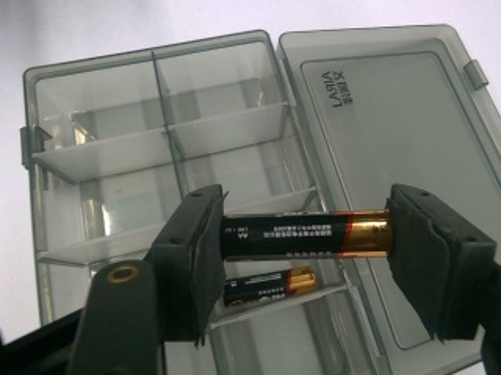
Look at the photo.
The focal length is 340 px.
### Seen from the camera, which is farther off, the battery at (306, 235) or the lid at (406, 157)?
the lid

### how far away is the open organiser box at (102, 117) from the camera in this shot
21.2 cm

